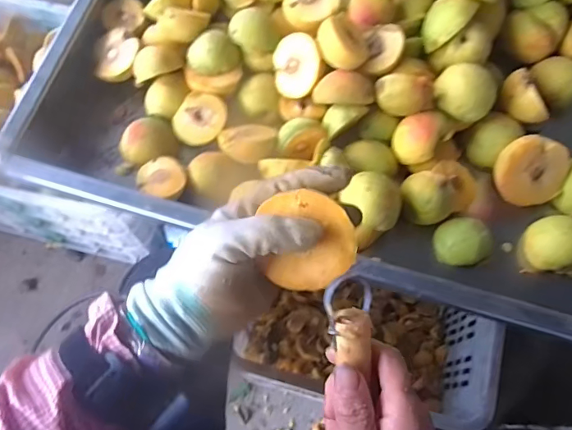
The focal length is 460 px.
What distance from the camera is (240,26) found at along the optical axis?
557mm

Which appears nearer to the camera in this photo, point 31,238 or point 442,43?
point 442,43

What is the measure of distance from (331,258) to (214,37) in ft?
1.203

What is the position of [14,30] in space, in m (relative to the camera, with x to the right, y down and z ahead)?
(-0.472, -0.316, 0.826)

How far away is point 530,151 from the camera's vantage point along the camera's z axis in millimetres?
509

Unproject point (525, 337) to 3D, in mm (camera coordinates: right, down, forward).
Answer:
(430, 222, 832)

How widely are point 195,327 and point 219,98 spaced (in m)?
0.341

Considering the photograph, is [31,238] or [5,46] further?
[31,238]

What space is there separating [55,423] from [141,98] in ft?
1.400

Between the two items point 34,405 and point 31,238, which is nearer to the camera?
point 34,405

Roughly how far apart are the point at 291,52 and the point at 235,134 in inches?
4.37

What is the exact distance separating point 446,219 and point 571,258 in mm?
124

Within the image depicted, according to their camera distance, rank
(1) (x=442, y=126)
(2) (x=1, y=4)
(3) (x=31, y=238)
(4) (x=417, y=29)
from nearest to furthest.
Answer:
(1) (x=442, y=126), (4) (x=417, y=29), (2) (x=1, y=4), (3) (x=31, y=238)

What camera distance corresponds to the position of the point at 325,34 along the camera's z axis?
0.507m

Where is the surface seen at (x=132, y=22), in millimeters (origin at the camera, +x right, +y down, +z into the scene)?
(-191, -236, 598)

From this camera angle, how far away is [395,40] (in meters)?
0.525

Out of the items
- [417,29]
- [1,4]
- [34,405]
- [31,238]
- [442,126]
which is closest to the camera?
[34,405]

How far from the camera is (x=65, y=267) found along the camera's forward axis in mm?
929

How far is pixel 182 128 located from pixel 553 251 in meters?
0.419

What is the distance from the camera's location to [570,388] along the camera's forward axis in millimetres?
950

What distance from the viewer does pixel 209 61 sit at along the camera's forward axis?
55.5 cm

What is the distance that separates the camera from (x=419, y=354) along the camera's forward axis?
2.483ft

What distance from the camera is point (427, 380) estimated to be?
705 millimetres
